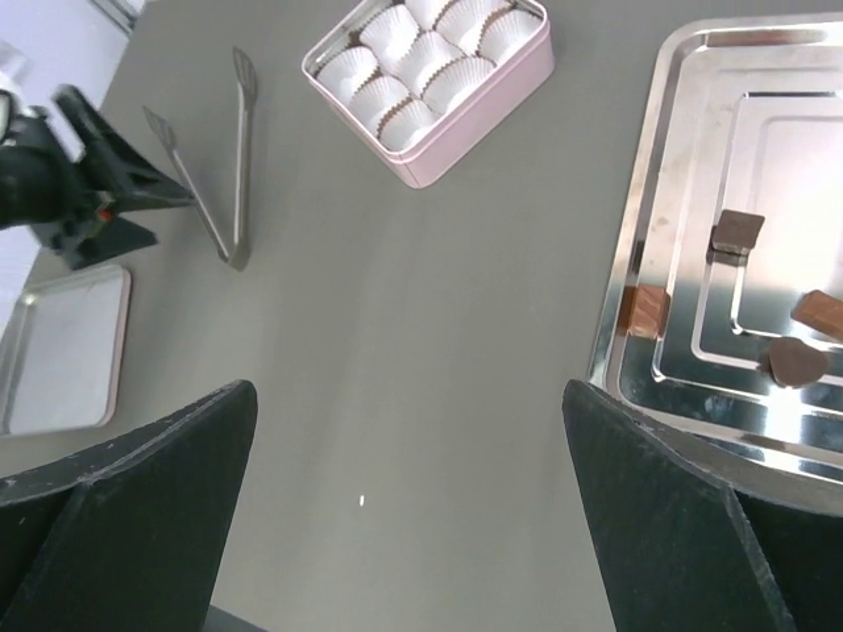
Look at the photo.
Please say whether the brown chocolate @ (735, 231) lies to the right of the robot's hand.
Yep.

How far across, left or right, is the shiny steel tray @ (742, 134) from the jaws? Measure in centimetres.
Approximately 25.4 centimetres right.

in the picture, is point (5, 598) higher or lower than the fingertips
In the picture, point (5, 598) appears lower than the fingertips.

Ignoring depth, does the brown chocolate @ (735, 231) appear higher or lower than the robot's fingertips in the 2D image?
The brown chocolate @ (735, 231) is higher in the 2D image.

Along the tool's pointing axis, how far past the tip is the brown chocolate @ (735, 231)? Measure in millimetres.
Close to 201 millimetres.

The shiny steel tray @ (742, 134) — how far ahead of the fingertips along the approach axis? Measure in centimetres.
Around 28.5 centimetres to go.

